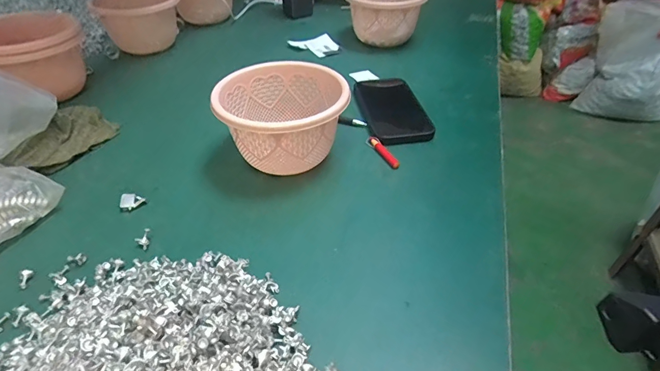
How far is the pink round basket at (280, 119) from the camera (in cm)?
45.3
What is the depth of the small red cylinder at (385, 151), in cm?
48.2
